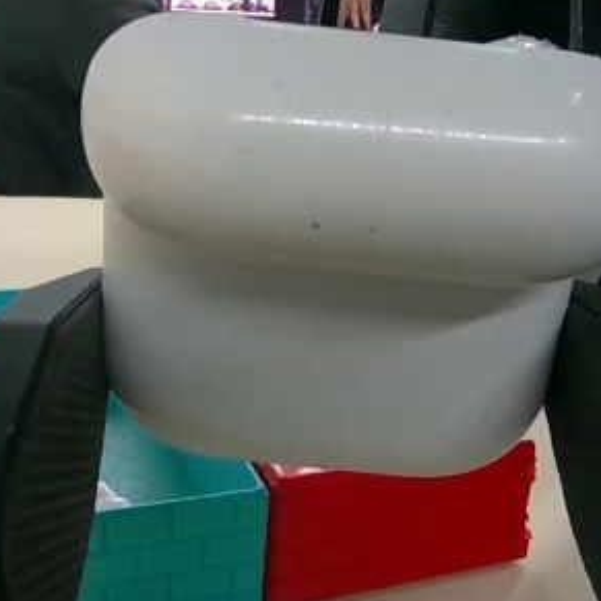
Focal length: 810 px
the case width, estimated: 5.0 cm
